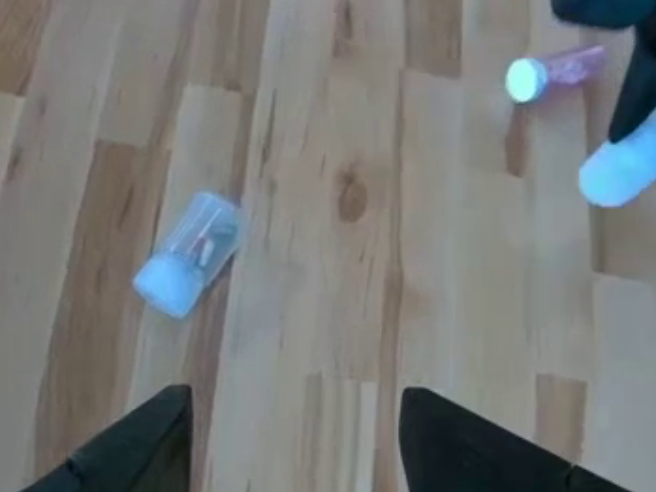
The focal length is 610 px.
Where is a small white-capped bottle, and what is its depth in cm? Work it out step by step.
Position in the image: (196, 250)
Edge pixels: (153, 307), (230, 203)
Size in the image = sqrt((230 - 153)^2 + (307 - 203)^2) = 129 px
Real size ≈ 6.7 cm
Depth = focal length * real size / size in the image = 610 * 6.7 / 129 = 31.7 cm
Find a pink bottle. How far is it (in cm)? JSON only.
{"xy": [568, 68], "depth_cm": 39.7}
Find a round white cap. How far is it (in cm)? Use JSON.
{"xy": [525, 72], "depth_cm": 38.8}
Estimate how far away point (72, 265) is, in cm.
32.8
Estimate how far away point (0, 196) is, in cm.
33.3
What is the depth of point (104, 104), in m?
0.358
